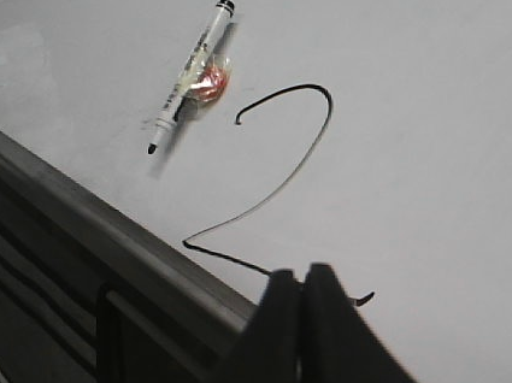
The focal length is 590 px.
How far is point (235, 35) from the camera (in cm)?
48.0
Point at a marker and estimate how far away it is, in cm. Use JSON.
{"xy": [212, 35], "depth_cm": 46.3}
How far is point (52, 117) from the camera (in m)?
0.56
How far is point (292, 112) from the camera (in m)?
0.41
